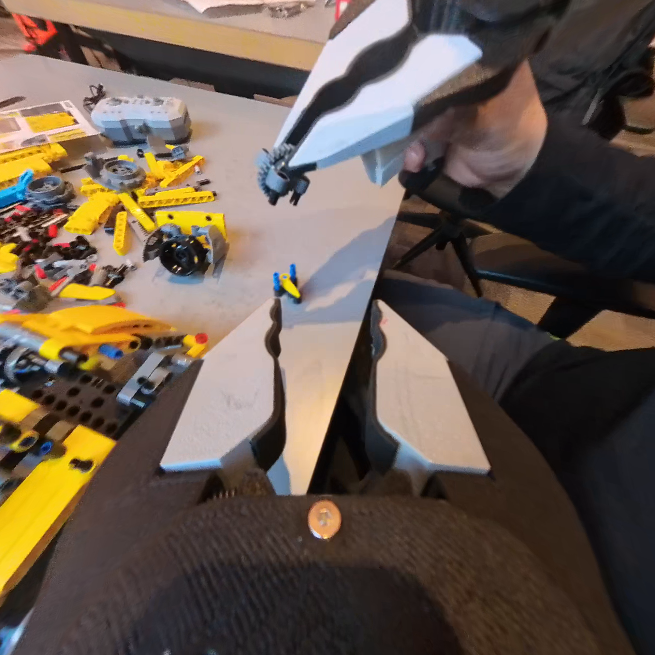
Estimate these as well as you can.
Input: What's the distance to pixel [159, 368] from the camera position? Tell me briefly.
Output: The distance from the camera to pixel [159, 368] is 153 millimetres.
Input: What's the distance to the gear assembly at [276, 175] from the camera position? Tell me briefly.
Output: The distance from the camera to the gear assembly at [276, 175] is 137 millimetres.
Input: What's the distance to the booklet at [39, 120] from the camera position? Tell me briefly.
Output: The distance from the camera to the booklet at [39, 120] is 374 millimetres.
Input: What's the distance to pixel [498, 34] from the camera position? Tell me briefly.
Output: The distance from the camera to pixel [498, 34] is 126 millimetres.
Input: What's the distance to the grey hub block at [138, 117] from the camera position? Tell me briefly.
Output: The distance from the camera to the grey hub block at [138, 117] is 333 millimetres.
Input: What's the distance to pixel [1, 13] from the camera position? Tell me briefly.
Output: The distance from the camera to pixel [1, 13] is 2704 millimetres.
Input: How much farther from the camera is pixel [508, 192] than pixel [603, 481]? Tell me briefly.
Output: The distance from the camera to pixel [508, 192] exceeds that to pixel [603, 481] by 71 millimetres.
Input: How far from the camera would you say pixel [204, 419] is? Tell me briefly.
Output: From the lens, pixel [204, 419] is about 72 millimetres away.
